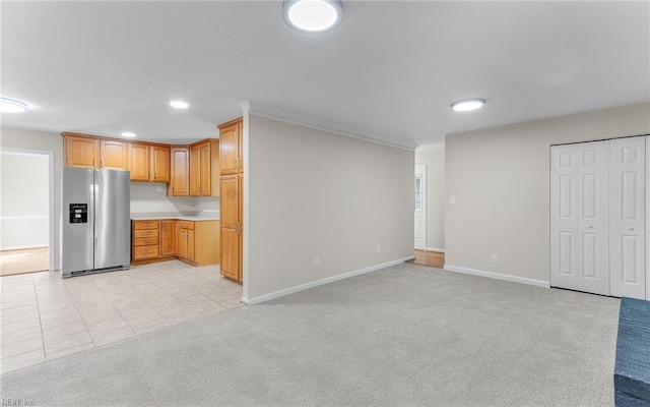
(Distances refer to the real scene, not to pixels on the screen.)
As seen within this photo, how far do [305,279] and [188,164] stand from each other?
381 centimetres

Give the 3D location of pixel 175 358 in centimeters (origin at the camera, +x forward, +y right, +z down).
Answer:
(248, -119, 123)

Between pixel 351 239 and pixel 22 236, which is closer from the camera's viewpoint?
pixel 351 239

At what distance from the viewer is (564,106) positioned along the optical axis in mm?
3816

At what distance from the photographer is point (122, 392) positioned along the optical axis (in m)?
2.05

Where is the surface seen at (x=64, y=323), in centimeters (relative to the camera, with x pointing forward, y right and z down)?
(320, -266, 122)

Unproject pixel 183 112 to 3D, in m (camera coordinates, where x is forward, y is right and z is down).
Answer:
(4.08, -1.84, -1.18)

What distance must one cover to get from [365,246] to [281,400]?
3624 mm

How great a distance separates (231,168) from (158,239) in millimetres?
2999

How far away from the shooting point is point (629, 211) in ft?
12.6

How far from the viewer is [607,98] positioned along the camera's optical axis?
11.5 feet

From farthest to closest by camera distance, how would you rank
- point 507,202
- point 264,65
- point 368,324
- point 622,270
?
point 507,202, point 622,270, point 368,324, point 264,65

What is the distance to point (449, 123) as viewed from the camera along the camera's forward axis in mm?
4715

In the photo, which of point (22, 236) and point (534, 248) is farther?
point (22, 236)

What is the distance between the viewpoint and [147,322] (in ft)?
10.6

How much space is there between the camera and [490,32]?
2.13m

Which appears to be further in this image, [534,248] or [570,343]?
[534,248]

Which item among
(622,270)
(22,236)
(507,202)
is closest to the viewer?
(622,270)

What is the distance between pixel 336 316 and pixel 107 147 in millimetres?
5259

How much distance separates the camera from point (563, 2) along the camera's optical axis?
5.97 ft

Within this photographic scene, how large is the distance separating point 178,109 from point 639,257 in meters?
5.95

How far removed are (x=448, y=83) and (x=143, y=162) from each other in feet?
18.9

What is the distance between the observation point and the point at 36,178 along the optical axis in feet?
25.9
